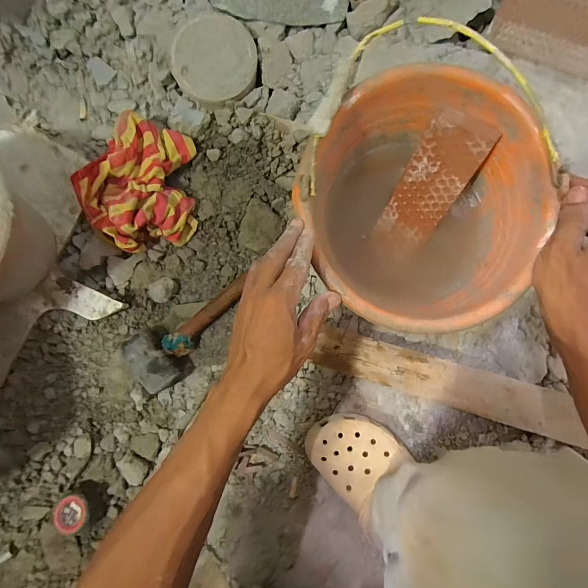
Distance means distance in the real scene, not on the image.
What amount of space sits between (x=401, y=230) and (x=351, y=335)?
167mm

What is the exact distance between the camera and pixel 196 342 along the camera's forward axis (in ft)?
1.828

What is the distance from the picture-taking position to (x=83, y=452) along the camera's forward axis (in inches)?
22.25

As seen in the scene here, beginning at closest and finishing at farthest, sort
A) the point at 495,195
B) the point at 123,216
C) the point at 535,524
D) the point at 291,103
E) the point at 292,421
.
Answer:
the point at 535,524
the point at 495,195
the point at 123,216
the point at 292,421
the point at 291,103

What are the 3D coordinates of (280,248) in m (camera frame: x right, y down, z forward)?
(-0.013, -0.044, 0.328)

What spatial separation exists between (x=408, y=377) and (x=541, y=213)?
0.257 meters

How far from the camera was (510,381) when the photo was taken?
458 millimetres

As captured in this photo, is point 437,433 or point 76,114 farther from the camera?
point 76,114

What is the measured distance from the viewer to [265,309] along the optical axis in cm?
29.7

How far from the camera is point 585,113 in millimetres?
561

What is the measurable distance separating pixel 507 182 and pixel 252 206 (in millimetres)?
362

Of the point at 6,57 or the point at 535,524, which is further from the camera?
the point at 6,57

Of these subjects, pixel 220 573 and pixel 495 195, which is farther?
pixel 220 573

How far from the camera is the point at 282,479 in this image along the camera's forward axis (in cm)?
54.1

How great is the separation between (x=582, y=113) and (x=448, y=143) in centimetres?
36.0

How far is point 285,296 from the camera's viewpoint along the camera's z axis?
0.300m

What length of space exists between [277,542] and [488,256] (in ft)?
1.684

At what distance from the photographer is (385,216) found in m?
0.464

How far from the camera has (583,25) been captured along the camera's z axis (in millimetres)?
519

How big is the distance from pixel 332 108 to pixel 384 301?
10.85 inches

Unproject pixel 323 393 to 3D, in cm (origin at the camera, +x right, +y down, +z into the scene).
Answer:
(4.8, 16.0, 54.7)

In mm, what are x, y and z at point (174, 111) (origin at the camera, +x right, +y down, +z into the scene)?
(-216, -331, 615)

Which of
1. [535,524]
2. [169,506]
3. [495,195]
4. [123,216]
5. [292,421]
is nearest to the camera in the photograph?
[535,524]
